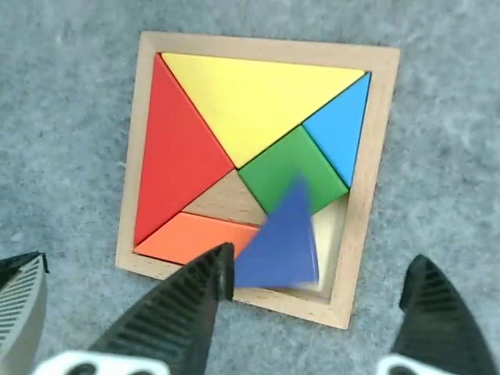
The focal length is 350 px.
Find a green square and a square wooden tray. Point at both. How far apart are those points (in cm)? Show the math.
Green square: pixel (288, 167), depth ≈ 15.5 cm
Square wooden tray: pixel (366, 188), depth ≈ 14.9 cm
Difference across the image ≈ 3.4 cm
Depth difference = 15.5 - 14.9 = 0.6 cm
Straight-line distance = √(difference across the image² + depth difference²) = √(3.4² + 0.6²) = 3.5 cm
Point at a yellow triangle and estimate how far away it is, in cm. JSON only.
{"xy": [250, 94], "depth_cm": 15.9}
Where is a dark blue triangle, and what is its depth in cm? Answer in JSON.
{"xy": [281, 243], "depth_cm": 15.9}
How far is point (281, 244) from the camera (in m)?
0.159
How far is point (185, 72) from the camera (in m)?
0.167
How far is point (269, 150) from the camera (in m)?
0.157
